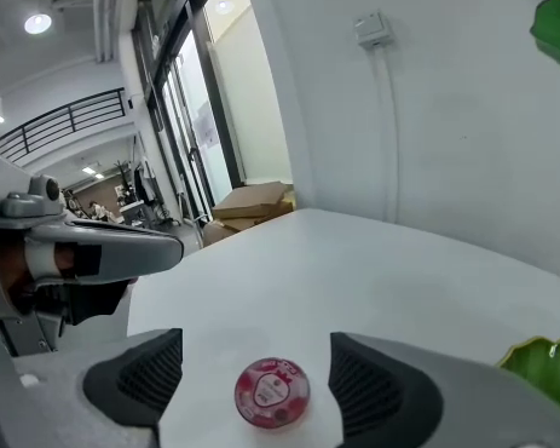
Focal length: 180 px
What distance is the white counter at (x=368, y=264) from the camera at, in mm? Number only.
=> 311
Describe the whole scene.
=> A gripper with dark ridged pads reaches over a white table, with a small round red container between its fingers. Part of another robot arm is on the left and something green and leaf-shaped is at the right edge. Behind the table are a white wall, some cardboard, glass doors and an upper level with a dark railing.
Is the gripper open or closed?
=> The gripper is open.
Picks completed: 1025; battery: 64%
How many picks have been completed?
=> 1025 picks have been completed.
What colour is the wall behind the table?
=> The wall is white.
